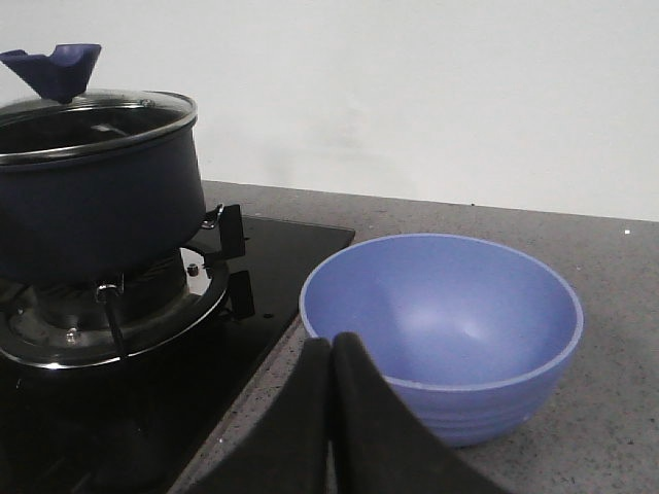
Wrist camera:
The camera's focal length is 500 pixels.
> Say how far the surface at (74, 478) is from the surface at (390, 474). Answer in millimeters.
265
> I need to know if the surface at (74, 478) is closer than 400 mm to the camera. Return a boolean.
True
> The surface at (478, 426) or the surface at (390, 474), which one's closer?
surface at (390, 474)
